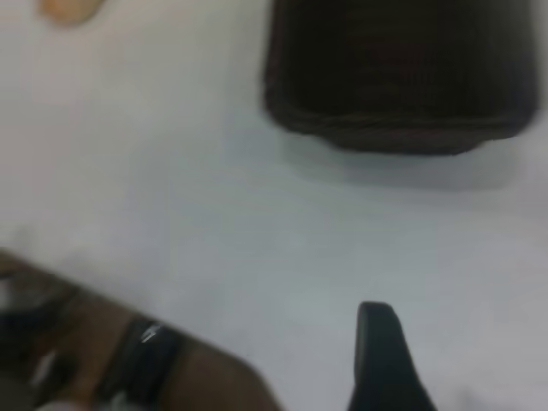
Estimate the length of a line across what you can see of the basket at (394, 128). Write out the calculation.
Actual span ≈ 18.7 cm
Edge pixels: (263, 77), (538, 77)
Apparent span = 538 - 263 = 275 px
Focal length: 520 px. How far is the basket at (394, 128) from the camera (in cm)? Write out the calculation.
Depth = focal length * actual span / apparent span = 520 * 18.7 / 275 = 35.4 cm
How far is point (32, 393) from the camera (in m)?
0.44
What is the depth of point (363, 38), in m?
0.48
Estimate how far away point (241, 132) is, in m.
0.49
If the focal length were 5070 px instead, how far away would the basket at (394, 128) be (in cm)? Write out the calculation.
Depth = focal length * actual span / apparent span = 5070 * 18.7 / 275 = 344.8 cm
